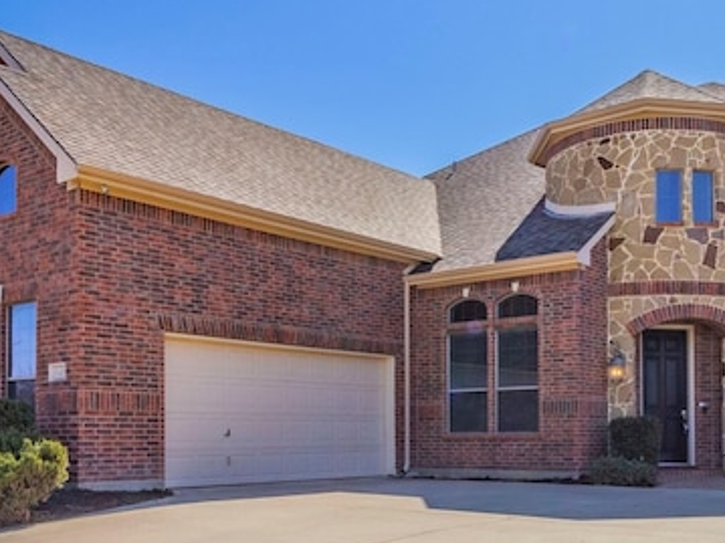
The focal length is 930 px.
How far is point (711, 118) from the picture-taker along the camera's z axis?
50.5 feet

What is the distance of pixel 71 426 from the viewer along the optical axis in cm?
1257

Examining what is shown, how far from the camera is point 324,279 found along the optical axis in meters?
16.2

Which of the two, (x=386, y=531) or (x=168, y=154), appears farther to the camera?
(x=168, y=154)

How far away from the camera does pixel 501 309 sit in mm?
16155

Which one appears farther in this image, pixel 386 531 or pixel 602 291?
pixel 602 291

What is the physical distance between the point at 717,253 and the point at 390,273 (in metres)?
5.90

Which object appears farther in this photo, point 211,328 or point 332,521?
point 211,328

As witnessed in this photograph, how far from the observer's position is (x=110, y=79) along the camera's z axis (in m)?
16.5

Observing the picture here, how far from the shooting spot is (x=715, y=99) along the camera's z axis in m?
15.6

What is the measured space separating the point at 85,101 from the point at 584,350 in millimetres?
8813

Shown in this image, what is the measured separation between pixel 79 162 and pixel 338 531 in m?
6.40

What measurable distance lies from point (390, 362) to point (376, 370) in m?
0.31

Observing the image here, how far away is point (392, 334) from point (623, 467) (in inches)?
212

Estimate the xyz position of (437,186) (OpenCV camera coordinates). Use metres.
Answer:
(1.82, -2.05, 22.50)

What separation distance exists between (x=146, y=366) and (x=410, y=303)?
5.88 m

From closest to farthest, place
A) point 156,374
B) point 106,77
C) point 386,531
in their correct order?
point 386,531 < point 156,374 < point 106,77

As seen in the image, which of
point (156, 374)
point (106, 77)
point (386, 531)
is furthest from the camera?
point (106, 77)

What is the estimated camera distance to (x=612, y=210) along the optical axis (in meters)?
15.7

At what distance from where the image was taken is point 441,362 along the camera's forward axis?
55.8 ft

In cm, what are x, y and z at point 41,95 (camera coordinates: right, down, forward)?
(-466, -256, 1410)

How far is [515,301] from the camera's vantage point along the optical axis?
52.4 feet

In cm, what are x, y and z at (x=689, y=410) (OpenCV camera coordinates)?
(570, 243, 1580)
